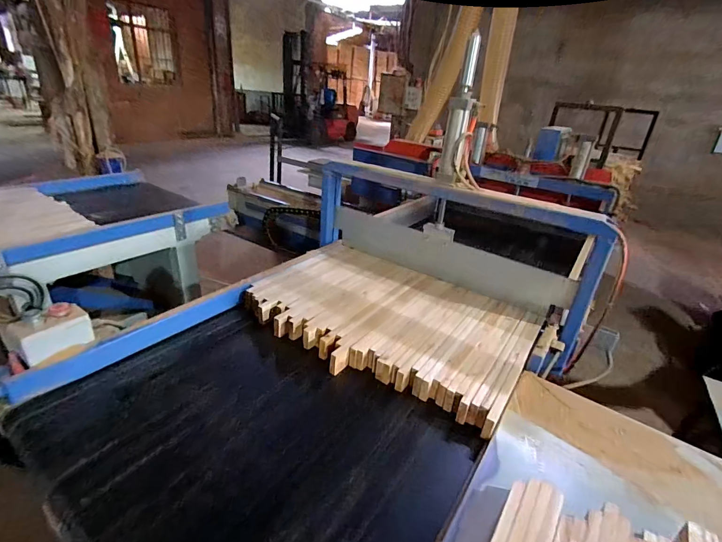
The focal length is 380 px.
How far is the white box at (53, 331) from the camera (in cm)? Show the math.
Edges: (8, 350), (89, 316)
Physical span ≈ 19.3 cm
Span in the image = sqrt((89 - 8)^2 + (350 - 316)^2) = 88 px
Depth = focal length * physical span / span in the image = 380 * 19.3 / 88 = 83.3 cm
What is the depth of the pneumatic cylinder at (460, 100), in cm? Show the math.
Edges: (479, 31), (441, 180)
Physical span ≈ 45.3 cm
Span in the image = sqrt((479 - 441)^2 + (180 - 31)^2) = 154 px
Depth = focal length * physical span / span in the image = 380 * 45.3 / 154 = 111.8 cm
